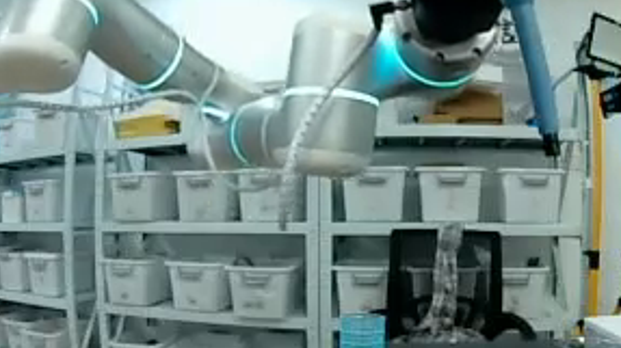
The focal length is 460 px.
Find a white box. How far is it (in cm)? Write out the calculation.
Location: (448, 184)
Opposite edges: (423, 194), (479, 194)
Apparent span = 479 − 423 = 56 px
Physical span ≈ 23.9 cm
Depth = focal length × physical span / apparent span = 460 × 23.9 / 56 = 196.3 cm
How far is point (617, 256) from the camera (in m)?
2.25
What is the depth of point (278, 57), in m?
2.47
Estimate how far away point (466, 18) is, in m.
0.31
